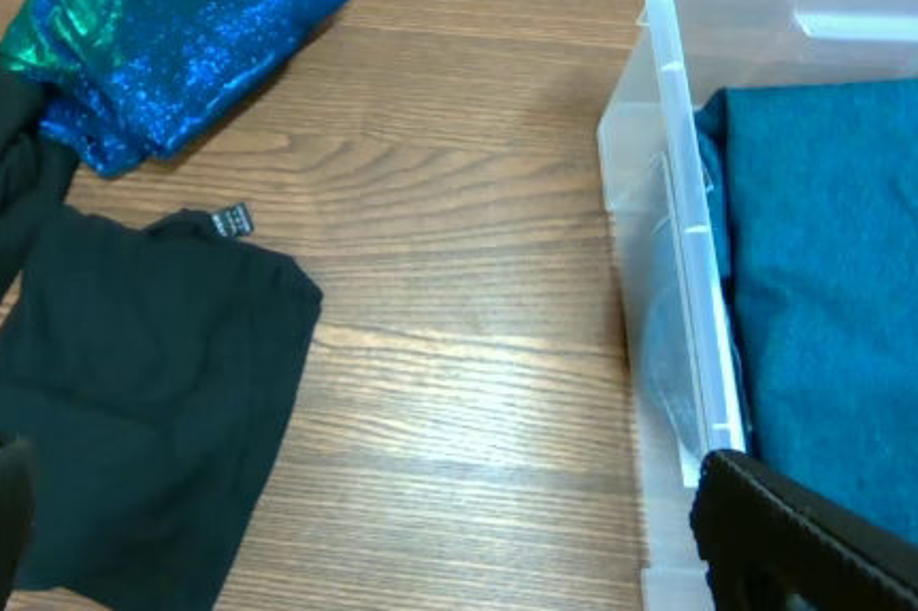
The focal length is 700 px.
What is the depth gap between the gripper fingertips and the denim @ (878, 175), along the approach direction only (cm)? 27
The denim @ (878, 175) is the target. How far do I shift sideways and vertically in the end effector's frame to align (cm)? 27 right, 6 down
